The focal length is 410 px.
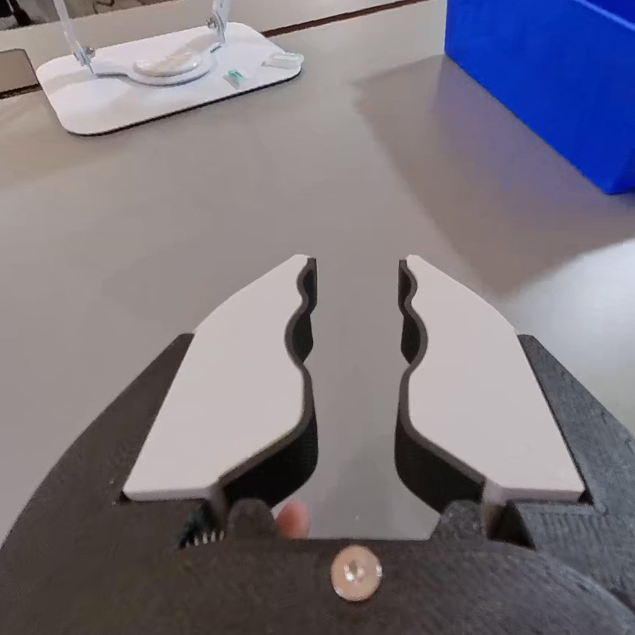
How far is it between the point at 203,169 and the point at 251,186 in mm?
45

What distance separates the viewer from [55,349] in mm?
236

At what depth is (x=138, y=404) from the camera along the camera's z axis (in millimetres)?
82

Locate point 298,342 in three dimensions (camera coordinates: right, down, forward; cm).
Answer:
(-0.4, 0.5, 10.2)

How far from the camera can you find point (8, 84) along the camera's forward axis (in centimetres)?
42.1

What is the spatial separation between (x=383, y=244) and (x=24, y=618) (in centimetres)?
23.8

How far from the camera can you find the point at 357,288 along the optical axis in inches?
9.59

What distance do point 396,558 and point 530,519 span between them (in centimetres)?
2.1

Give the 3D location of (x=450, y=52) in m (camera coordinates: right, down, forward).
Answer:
(0.142, -0.281, 0.404)

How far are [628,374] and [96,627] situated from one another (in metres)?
0.236

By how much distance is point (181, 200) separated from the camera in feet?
0.993

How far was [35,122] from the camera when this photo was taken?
1.231ft

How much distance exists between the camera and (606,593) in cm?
4.7

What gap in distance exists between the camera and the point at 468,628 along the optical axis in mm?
46

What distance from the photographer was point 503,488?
6.2 centimetres

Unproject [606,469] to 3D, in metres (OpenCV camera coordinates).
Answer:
(0.047, 0.024, 0.063)

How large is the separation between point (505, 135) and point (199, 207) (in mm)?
257
